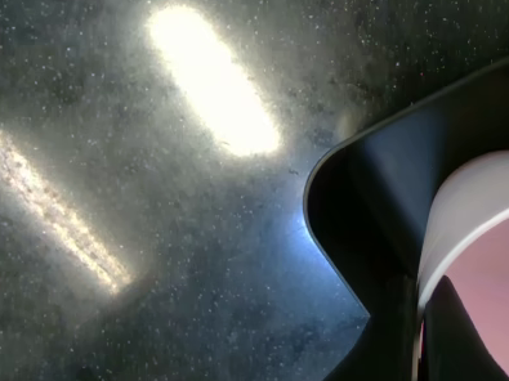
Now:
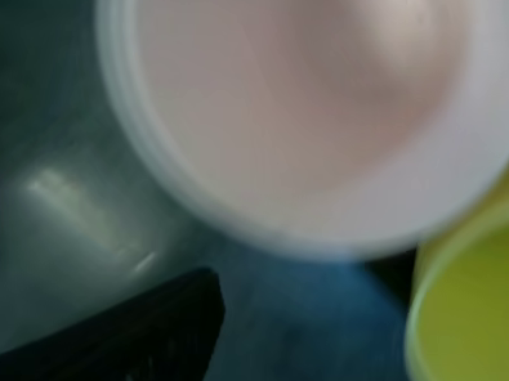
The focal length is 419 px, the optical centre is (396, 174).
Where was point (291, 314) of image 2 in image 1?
out of view
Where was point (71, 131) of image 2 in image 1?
[160, 254]
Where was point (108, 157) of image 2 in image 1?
[192, 283]
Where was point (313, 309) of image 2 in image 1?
out of view
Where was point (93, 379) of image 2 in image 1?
on the gripper
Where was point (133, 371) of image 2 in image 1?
on the gripper
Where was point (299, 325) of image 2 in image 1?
out of view
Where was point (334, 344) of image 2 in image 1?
out of view
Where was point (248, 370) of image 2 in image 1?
out of view
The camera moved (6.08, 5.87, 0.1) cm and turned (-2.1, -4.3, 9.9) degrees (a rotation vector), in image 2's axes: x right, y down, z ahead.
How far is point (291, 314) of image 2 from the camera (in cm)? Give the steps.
In image 1: out of view, so can't triangulate
Estimated depth: about 20.6 cm
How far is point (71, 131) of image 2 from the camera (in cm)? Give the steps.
In image 1: (160, 254)
Lens distortion: small
With the camera's turn undone = (160, 254) rotated by (2.1, 4.3, -9.9) degrees = (216, 271)
Disparity in x = 216 - 71 = 145 px
Pixels from centre = 216 - 396 = -180 px
Depth = (focal length * move right - pixels from centre * move ahead) / disparity = (419 * 6.08 - (-180) * 0.1) / 145 = (2547.52 - (-18)) / 145 = 2565.52 / 145 = 17.7 cm
